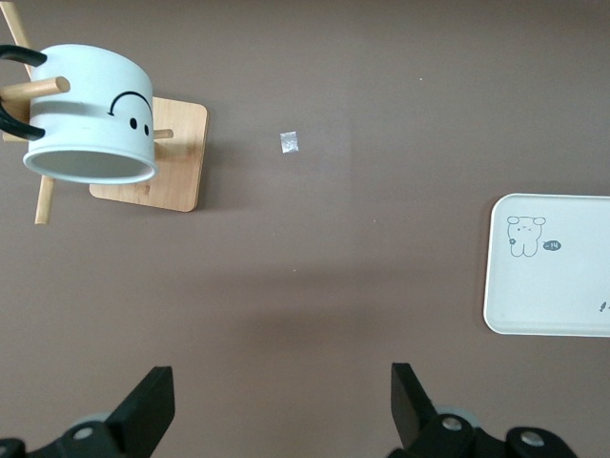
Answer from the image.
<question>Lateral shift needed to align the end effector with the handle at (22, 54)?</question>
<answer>19.1 centimetres to the left.</answer>
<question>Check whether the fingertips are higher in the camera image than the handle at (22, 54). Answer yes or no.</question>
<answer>No.</answer>
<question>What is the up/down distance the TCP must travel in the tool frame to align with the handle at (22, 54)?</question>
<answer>17.9 centimetres up.</answer>
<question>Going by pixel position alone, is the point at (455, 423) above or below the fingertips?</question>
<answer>Below.</answer>
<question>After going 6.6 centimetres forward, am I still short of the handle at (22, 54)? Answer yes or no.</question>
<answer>Yes.</answer>
